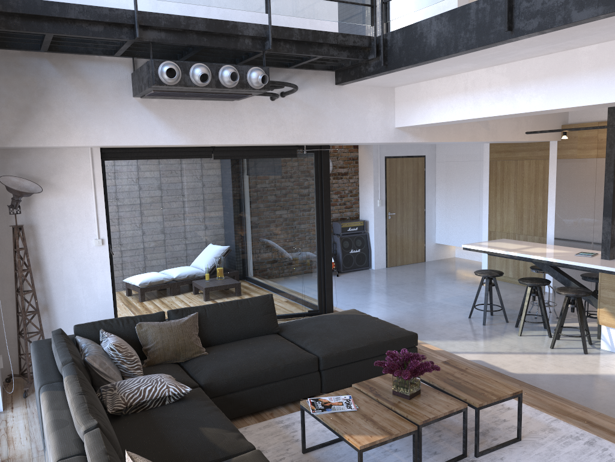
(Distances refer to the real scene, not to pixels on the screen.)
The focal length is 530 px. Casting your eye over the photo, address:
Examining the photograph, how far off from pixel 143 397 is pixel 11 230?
7.78ft

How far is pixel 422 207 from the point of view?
1058 cm

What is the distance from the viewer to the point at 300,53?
469cm

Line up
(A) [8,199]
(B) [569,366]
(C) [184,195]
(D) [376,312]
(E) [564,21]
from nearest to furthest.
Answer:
(E) [564,21]
(A) [8,199]
(B) [569,366]
(C) [184,195]
(D) [376,312]

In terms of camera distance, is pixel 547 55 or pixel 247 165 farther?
pixel 247 165

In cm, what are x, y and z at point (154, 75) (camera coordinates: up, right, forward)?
(124, -117, 405)

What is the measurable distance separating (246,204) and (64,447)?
401 centimetres

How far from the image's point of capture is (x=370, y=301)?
25.8 ft

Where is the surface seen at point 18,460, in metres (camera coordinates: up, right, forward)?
(-1.43, -1.87, 3.45)

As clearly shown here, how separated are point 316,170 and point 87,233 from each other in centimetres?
266

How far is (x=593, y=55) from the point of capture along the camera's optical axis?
4054 millimetres

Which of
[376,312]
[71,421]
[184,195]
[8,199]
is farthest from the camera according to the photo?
[376,312]

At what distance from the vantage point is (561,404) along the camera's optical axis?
3.99m

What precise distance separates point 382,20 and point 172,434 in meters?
3.86

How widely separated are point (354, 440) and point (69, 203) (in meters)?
3.45

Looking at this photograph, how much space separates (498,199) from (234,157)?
494cm

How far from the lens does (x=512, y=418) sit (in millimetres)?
3788

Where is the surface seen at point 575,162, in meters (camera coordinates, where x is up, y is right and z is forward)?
(1.07, 3.77, 7.48)

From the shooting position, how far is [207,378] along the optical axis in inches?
150

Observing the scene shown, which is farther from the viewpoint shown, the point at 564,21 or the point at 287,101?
the point at 287,101

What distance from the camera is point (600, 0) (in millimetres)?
3163

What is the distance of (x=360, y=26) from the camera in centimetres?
642

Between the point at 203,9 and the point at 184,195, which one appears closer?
the point at 203,9
